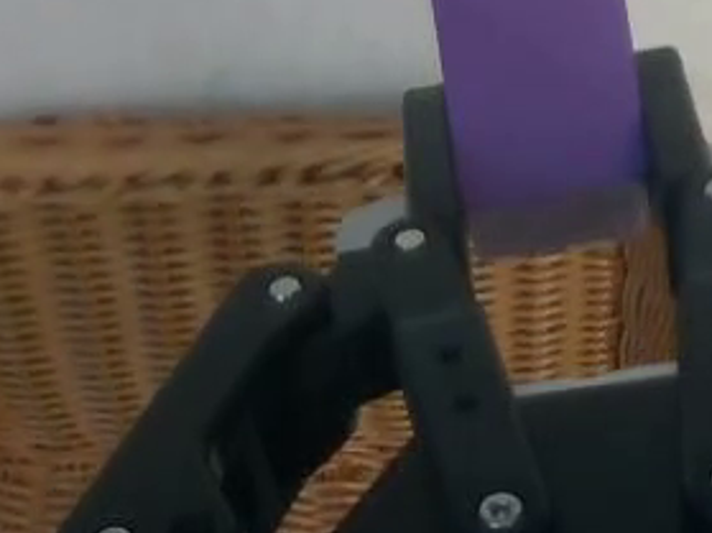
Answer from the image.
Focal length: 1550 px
Input: Depth of the purple block at pixel (534, 62) from the viewer?
A. 43.6 centimeters
B. 20.1 centimeters
Output: B.
Input: What's the z-distance of the wicker basket at pixel (14, 350) from the camera?
A. 110.6 centimeters
B. 53.0 centimeters
Output: B.
Input: how much deeper in the frame is the point at (376, 154) than the point at (172, 531)
A. 40.2 centimeters
B. 18.0 centimeters
C. 26.9 centimeters
D. 60.0 centimeters
Output: C.
Input: Tell me the distance between the camera and the point at (228, 151).
A. 27.2 centimeters
B. 42.9 centimeters
Output: B.
Input: Camera-to-point at (570, 228) range?
A. 37.8 centimeters
B. 11.3 centimeters
C. 20.7 centimeters
Output: C.
Input: What's farther from the viewpoint: the point at (378, 108) or the point at (11, 467)?
A. the point at (11, 467)
B. the point at (378, 108)
Output: A.
Input: Judging from the image, how far is the wicker basket at pixel (14, 350) from the purple block at pixel (534, 62)?
A. 20.2 centimeters
B. 36.2 centimeters
C. 64.7 centimeters
Output: B.
